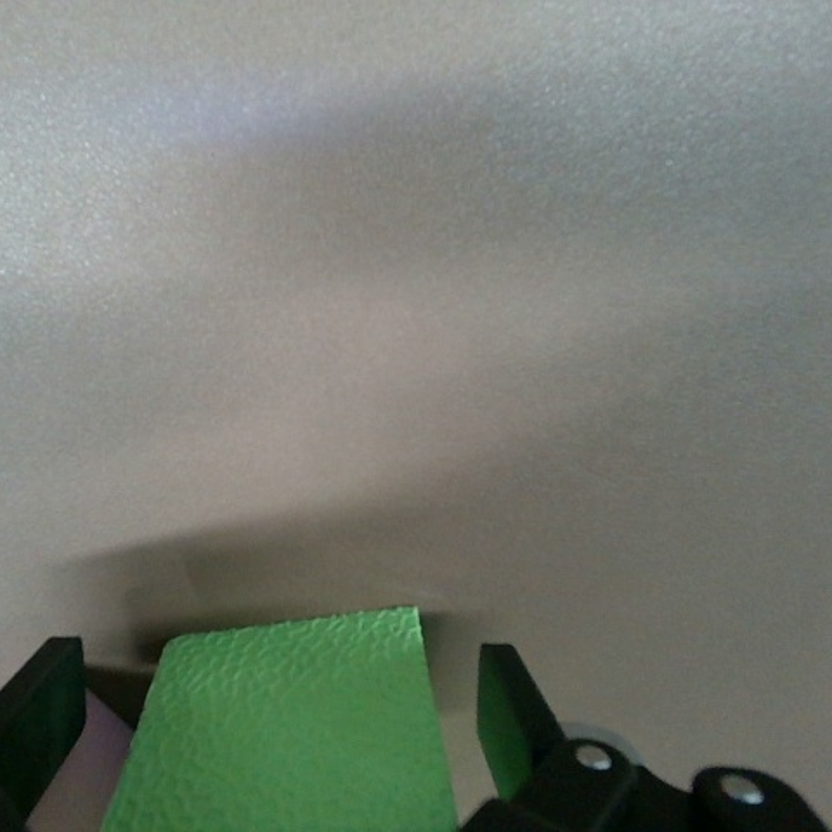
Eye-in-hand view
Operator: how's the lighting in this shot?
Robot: it's fairly dim and uneven, with soft shadows and a faint sheen on the greyish surface.
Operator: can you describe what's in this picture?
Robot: a close-up from a gripper camera shows a textured green block between two black fingers, against a plain greyish-beige surface.
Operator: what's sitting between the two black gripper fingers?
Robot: a green block with a bumpy texture is between them.
